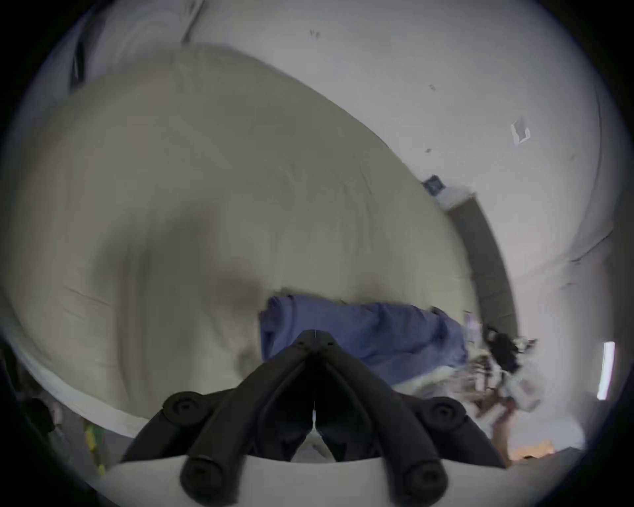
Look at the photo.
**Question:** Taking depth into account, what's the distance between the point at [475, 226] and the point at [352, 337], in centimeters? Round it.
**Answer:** Approximately 146 centimeters

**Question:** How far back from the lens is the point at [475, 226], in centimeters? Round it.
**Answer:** Approximately 107 centimeters

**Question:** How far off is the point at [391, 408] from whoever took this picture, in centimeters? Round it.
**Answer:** Approximately 5 centimeters

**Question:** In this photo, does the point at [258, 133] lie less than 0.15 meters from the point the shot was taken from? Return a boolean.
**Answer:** False

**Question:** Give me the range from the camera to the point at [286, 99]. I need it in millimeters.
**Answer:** Approximately 400 millimeters

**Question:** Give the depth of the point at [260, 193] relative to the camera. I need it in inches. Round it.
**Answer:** Approximately 9 inches

